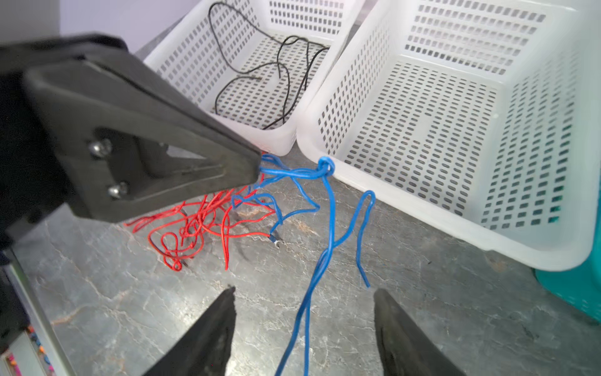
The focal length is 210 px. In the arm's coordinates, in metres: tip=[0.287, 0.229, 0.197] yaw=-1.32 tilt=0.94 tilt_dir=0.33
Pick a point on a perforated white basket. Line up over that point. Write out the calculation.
Perforated white basket: at (451, 114)
Spot straight below the gripper: (316, 296)
Gap right in the picture ≈ 0.224 m
Gap up in the picture ≈ 0.241 m
Picture right, in the arm's axes = (cos(yaw), sin(yaw)) = (cos(-1.32), sin(-1.32)) = (0.248, -0.969)
Picture up, in the arm's axes = (-sin(yaw), cos(yaw)) = (0.969, 0.248)
Move = gap right × picture right + gap up × picture up = 0.224 × (0.248, -0.969) + 0.241 × (0.969, 0.248) = (0.289, -0.157) m
Target = tip + move = (0.287, 0.229) + (0.289, -0.157) = (0.576, 0.072) m
Length of the move = √(0.289² + (-0.157)²) = 0.329 m
Already lined up (within 0.02 m)? 0.329 ≥ 0.02, so no
